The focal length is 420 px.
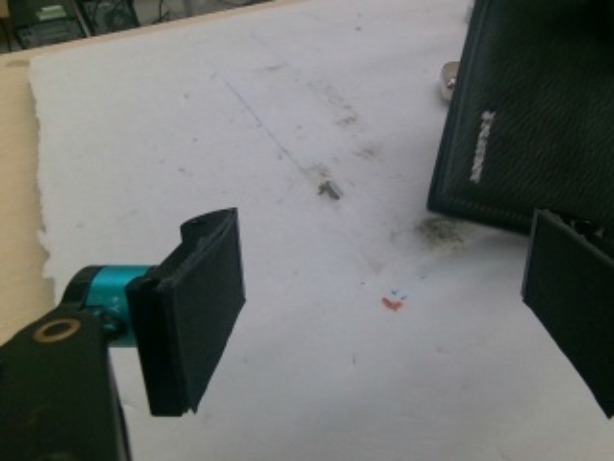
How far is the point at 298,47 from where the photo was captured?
371 millimetres

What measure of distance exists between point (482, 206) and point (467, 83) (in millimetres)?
60

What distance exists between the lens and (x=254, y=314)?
0.612ft

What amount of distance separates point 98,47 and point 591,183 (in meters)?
0.404

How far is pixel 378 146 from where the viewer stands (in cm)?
26.3

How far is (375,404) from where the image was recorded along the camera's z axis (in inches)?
6.10

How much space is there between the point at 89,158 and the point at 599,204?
0.945 feet

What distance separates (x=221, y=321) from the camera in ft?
0.306

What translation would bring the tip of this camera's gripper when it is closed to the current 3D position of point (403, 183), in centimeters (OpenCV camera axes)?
(3.6, -2.9, 12.8)

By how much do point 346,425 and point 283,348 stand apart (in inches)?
1.58

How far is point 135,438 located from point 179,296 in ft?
0.357

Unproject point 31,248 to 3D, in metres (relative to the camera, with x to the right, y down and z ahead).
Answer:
(-0.141, 0.009, 0.229)

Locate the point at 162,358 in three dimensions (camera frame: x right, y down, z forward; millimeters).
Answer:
(-25, 22, 75)

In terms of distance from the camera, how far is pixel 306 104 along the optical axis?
303 millimetres

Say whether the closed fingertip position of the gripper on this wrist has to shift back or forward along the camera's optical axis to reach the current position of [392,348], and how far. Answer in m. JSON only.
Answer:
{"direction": "forward", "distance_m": 0.059}

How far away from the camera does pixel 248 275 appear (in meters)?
0.201

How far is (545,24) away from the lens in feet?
0.640

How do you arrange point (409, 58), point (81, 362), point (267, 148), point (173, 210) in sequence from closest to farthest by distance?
point (81, 362)
point (173, 210)
point (267, 148)
point (409, 58)

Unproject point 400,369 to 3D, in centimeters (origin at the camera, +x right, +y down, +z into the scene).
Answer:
(3.7, 5.5, 16.3)

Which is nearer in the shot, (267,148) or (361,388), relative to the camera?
(361,388)

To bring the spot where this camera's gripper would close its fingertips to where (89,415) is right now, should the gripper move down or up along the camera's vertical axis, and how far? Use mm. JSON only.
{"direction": "down", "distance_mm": 20}

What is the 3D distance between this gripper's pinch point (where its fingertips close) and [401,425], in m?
0.080

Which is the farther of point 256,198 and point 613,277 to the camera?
point 256,198

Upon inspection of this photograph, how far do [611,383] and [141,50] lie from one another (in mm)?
413

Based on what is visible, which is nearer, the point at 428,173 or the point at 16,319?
the point at 16,319

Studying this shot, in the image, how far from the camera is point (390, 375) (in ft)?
0.530

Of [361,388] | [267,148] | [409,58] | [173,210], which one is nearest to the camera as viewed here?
[361,388]
